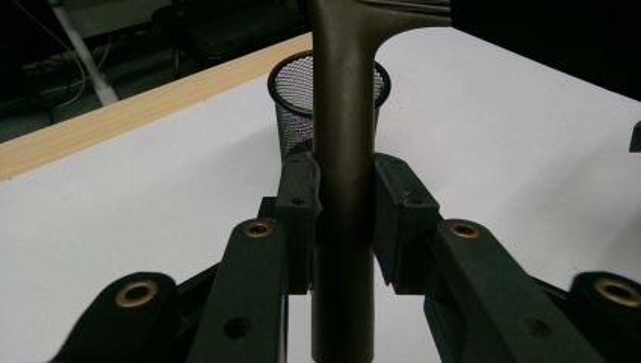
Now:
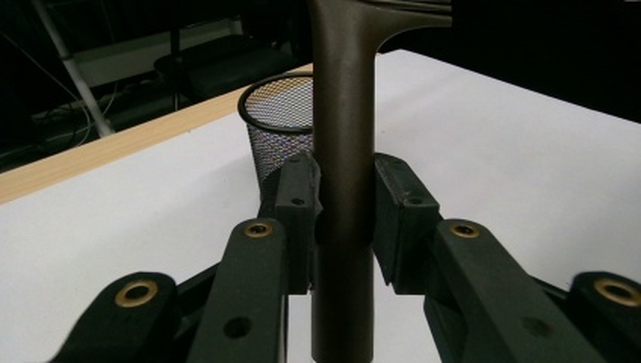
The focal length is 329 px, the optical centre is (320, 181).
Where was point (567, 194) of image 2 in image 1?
[581, 180]
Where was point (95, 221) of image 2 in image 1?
[120, 193]
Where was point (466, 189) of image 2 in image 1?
[483, 172]
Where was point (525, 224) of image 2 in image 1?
[539, 209]
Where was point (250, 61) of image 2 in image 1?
[254, 17]
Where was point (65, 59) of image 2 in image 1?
[55, 6]
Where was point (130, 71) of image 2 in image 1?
[125, 22]
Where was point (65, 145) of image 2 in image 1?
[60, 99]
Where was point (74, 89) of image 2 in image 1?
[66, 39]
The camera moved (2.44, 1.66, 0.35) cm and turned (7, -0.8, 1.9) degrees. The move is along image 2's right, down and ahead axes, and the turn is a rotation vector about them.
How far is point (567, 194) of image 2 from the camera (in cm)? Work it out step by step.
Match in image 1: (581, 180)
Lens distortion: small
Without the rotation = (581, 180) rotated by (-7, 0.8, -1.9) degrees = (591, 212)
Disparity in x = 591 - 567 = 24 px
Pixels from centre = 591 - 320 = 271 px
Depth = (focal length · move right - pixels from centre · move ahead) / disparity = (329 · 2.44 - 271 · 0.35) / 24 = (802.76 - 94.85) / 24 = 707.91 / 24 = 29.5 cm
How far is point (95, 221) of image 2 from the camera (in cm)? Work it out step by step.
Match in image 1: (120, 193)
Lens distortion: small
Without the rotation = (120, 193) rotated by (-7, 0.8, -1.9) degrees = (125, 240)
Disparity in x = 125 - 95 = 30 px
Pixels from centre = 125 - 320 = -195 px
Depth = (focal length · move right - pixels from centre · move ahead) / disparity = (329 · 2.44 - (-195) · 0.35) / 30 = (802.76 - (-68.25)) / 30 = 871.01 / 30 = 29.0 cm
